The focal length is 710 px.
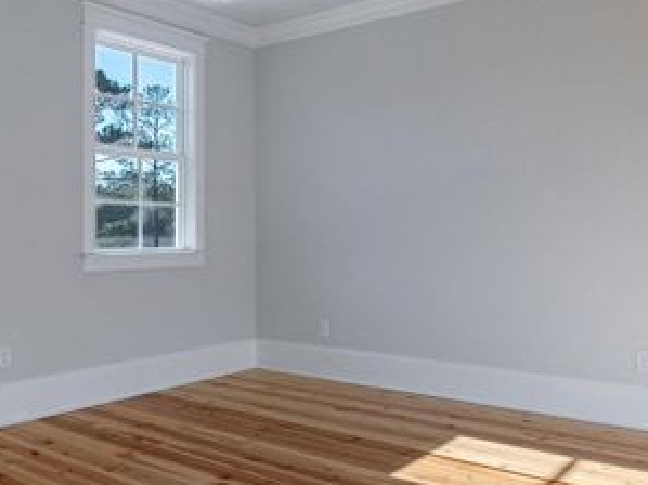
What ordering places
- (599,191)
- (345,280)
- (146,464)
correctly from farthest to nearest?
(345,280)
(599,191)
(146,464)

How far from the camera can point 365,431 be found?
4.09 meters

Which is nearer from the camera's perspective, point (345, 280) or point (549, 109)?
point (549, 109)

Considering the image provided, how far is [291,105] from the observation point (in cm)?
570

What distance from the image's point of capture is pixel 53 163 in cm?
428

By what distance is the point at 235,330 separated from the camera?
5.74 m

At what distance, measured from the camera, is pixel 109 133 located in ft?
15.6

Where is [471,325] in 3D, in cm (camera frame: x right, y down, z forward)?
(95, 55, 488)

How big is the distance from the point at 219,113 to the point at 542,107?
7.88 feet

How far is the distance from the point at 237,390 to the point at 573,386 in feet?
7.13

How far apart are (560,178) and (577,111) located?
418 millimetres

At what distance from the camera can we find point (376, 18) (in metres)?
5.23

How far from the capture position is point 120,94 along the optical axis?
4.83 meters

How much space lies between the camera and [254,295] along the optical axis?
5.92 metres

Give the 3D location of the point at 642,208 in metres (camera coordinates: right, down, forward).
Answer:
(1.81, -0.20, 4.31)

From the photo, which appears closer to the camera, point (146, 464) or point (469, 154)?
point (146, 464)

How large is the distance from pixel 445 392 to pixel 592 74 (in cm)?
224

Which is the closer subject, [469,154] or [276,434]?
[276,434]

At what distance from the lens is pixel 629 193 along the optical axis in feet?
14.3

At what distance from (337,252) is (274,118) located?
125 cm

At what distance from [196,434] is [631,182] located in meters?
2.89

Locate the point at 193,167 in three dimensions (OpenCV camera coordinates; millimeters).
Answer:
(-1008, -575, 5362)

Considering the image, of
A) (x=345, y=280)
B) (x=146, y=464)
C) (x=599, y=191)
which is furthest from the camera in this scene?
(x=345, y=280)
